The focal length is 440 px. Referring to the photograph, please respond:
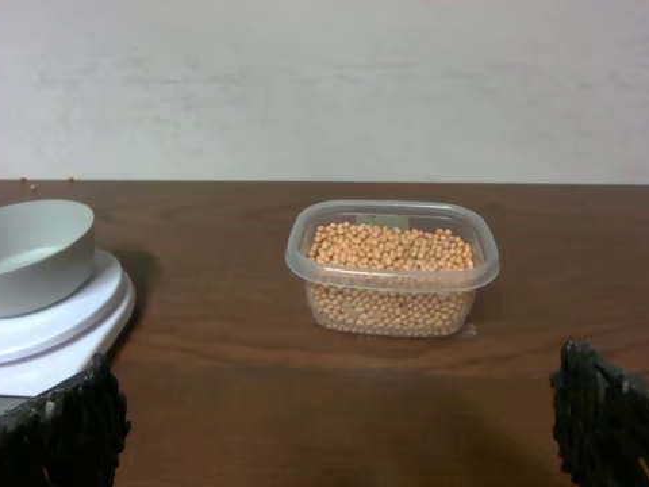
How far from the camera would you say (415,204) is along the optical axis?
0.395m

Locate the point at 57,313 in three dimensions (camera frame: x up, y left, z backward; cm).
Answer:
(-5.2, 20.0, -32.9)

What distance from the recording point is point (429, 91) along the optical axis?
1.810 ft

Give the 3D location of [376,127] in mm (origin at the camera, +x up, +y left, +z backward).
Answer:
(154, -70, -581)

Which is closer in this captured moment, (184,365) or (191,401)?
(191,401)

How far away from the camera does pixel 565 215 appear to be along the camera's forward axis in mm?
522

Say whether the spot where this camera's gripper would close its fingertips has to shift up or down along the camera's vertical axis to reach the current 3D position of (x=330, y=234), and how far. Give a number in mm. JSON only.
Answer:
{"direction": "up", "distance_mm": 42}

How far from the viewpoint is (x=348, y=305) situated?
1.093 ft

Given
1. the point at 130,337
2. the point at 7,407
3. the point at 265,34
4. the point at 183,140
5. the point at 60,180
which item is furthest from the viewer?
the point at 60,180

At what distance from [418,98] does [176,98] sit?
31.8 centimetres

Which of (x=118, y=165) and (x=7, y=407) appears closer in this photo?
(x=7, y=407)

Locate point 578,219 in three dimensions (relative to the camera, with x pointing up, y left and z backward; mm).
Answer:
(28, -300, -512)

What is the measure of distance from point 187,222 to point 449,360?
1.142ft

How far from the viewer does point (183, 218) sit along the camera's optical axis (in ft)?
1.779

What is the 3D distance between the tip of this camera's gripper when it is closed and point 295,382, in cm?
23.3

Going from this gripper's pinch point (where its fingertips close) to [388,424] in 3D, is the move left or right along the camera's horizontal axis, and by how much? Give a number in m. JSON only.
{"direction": "right", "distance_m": 0.041}

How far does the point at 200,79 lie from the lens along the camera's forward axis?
56.6 centimetres

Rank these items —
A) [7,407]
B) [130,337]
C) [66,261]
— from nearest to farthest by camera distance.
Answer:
1. [7,407]
2. [66,261]
3. [130,337]

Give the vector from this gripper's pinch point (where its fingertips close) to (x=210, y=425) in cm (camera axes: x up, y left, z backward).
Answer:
(-8.5, 7.5, -19.3)

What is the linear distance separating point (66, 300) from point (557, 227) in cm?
49.7

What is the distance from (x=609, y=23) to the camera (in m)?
0.496

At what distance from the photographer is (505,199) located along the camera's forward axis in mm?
563

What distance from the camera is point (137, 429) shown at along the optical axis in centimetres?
28.8

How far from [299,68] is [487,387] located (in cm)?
42.8

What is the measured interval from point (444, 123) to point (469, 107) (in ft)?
0.121

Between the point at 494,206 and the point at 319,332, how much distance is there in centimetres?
31.1

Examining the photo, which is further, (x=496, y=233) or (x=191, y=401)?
(x=496, y=233)
